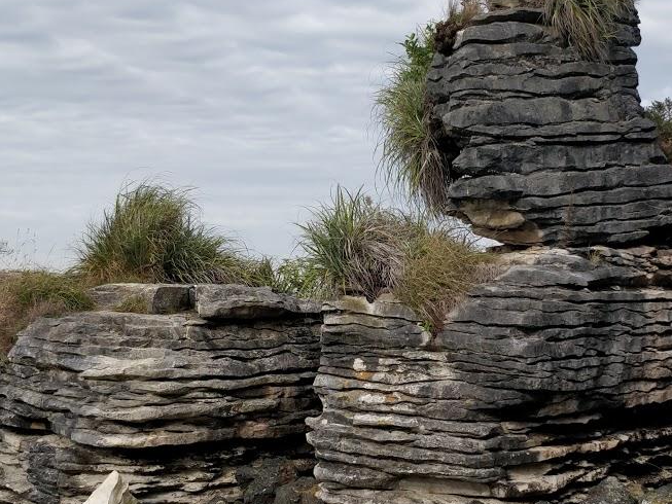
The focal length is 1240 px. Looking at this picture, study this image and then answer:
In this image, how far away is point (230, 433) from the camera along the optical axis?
68.0 ft

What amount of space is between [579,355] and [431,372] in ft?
7.20

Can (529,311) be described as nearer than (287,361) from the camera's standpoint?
Yes

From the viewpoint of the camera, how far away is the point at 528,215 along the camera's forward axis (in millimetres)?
18741

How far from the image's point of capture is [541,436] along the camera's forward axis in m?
18.0

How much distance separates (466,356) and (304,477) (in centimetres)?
474

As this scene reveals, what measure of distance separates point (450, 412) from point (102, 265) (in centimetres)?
874

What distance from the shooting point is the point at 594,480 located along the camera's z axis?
729 inches

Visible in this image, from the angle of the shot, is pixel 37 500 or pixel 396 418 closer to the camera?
pixel 396 418

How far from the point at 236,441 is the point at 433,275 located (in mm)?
4910

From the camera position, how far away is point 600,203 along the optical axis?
740 inches

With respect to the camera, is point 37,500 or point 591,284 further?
point 37,500

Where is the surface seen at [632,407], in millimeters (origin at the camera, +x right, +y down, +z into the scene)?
(4576, 2410, 18680)

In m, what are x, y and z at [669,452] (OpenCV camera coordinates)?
(5.49, 3.30, 19.84)

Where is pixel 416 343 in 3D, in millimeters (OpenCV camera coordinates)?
(1198, 1357, 18330)

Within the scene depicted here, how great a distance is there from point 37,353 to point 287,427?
4.34 m

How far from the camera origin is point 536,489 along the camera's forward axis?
17.7 m

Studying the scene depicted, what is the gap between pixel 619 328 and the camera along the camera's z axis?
18.3 meters

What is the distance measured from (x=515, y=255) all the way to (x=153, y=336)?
607cm

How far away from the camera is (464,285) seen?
18475 mm

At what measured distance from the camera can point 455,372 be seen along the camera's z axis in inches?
704
